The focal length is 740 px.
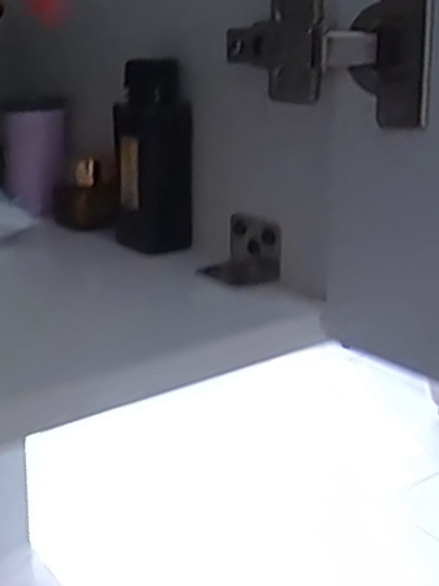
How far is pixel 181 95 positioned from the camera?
0.395 meters

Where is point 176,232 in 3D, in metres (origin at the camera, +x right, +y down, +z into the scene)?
(-0.024, -0.034, 0.410)

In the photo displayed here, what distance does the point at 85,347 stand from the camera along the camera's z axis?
1.967 feet

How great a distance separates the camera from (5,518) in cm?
68.6

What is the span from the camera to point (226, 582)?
1.788 metres

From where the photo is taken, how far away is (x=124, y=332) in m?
0.576

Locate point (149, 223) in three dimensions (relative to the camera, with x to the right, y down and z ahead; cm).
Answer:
(-3.9, -3.9, 40.2)

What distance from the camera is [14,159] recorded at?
0.483 m

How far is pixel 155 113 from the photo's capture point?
0.387 metres

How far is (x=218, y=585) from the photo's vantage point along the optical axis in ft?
5.813

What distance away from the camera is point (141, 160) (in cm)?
39.3

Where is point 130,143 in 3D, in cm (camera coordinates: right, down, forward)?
(-4.8, -8.2, 39.5)
